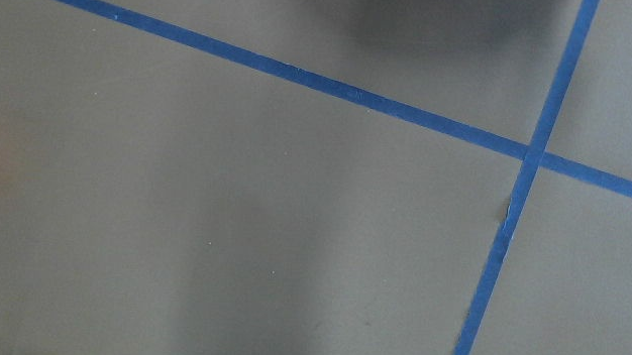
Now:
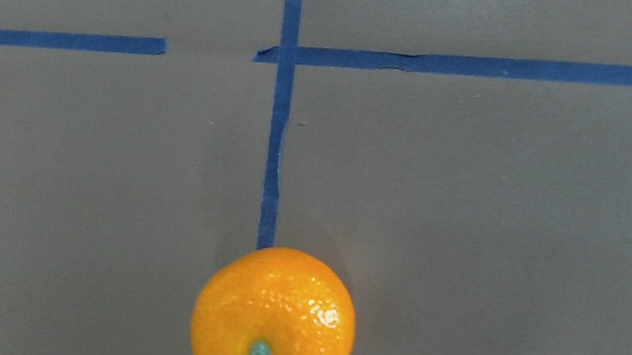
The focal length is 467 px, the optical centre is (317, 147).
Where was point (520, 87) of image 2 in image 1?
[123, 30]
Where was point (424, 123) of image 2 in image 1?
[51, 40]
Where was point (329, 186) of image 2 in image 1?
out of view
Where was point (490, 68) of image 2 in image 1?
[106, 10]
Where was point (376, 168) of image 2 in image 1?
[10, 66]
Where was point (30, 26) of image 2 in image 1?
out of view
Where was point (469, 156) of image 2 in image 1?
[77, 73]
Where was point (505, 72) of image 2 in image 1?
[116, 16]
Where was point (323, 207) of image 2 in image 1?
out of view
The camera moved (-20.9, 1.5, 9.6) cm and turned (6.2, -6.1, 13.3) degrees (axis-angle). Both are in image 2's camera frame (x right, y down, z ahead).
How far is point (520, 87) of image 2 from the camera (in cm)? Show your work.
In image 1: (123, 30)
Lens distortion: small
Without the rotation = (123, 30) rotated by (-6.2, 6.1, -13.3) degrees = (167, 125)
Parallax in x = 167 − 520 = -353 px
Pixels from centre = 167 − 317 = -150 px
Depth = (focal length × move right − pixels from centre × move ahead) ÷ parallax = (467 × (-20.9) − (-150) × 9.6) ÷ (-353) = (-9760.3 − (-1440)) ÷ (-353) = -8320.3 ÷ (-353) = 23.6 cm
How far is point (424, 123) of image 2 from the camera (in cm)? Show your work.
In image 1: (51, 40)
Lens distortion: small
Without the rotation = (51, 40) rotated by (-6.2, 6.1, -13.3) degrees = (105, 150)
Parallax in x = 105 − 424 = -319 px
Pixels from centre = 105 − 317 = -212 px
Depth = (focal length × move right − pixels from centre × move ahead) ÷ parallax = (467 × (-20.9) − (-212) × 9.6) ÷ (-319) = (-9760.3 − (-2035.2)) ÷ (-319) = -7725.1 ÷ (-319) = 24.2 cm
